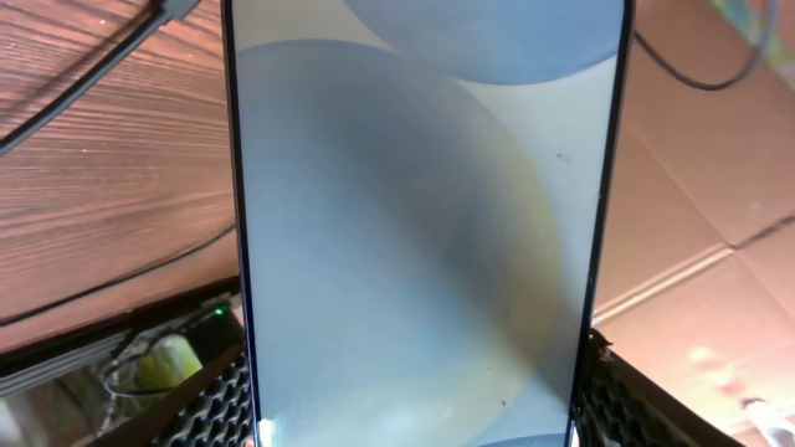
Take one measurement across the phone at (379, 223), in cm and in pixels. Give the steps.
True size: about 7.2 cm
Edge pixels: (240, 223), (604, 223)
Apparent size = 604 - 240 = 364 px
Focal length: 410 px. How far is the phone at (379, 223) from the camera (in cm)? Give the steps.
Depth = focal length * true size / apparent size = 410 * 7.2 / 364 = 8.1 cm
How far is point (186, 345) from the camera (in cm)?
47.2
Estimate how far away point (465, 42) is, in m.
0.07
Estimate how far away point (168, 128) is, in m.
0.22
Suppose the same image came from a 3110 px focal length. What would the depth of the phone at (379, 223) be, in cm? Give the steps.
Depth = focal length * true size / apparent size = 3110 * 7.2 / 364 = 61.5 cm
